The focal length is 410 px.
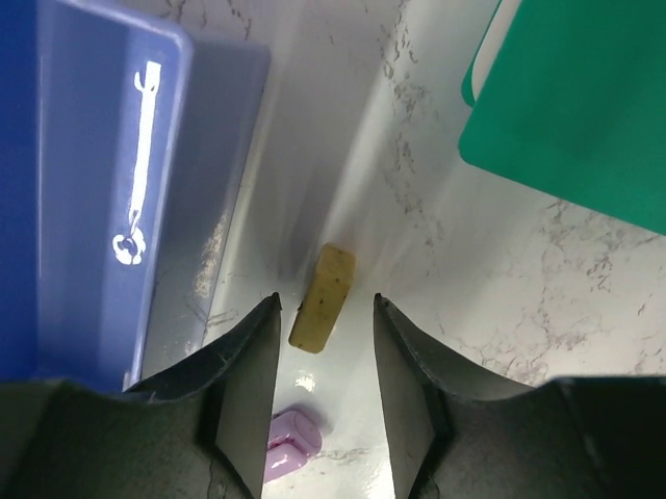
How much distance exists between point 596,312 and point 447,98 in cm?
9.6

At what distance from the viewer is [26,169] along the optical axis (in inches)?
5.40

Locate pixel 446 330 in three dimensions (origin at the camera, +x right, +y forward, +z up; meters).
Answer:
(0.045, 0.158, -0.031)

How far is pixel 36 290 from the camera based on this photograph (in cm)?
16.3

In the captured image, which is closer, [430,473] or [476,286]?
[430,473]

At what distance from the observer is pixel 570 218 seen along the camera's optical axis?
0.135 metres

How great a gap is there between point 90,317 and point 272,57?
0.128m

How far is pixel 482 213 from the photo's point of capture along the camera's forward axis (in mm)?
137

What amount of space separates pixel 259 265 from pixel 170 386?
0.085 metres

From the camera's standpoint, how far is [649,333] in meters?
0.149

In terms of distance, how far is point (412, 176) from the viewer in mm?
135

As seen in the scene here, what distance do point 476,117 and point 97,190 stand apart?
127mm

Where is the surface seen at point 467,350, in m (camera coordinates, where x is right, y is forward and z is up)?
(0.054, 0.161, -0.040)

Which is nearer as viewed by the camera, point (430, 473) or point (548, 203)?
point (430, 473)

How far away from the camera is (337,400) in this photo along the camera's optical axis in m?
0.180

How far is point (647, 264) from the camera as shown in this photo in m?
0.138

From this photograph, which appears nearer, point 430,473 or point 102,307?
point 430,473

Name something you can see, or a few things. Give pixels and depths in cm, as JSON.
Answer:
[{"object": "small yellow block", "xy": [324, 297], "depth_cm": 13.5}, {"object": "pink stick", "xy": [289, 442], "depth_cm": 17.2}, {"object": "purple bin", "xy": [126, 199], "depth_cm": 14.4}, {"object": "flat green board", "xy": [583, 104], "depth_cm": 8.9}]
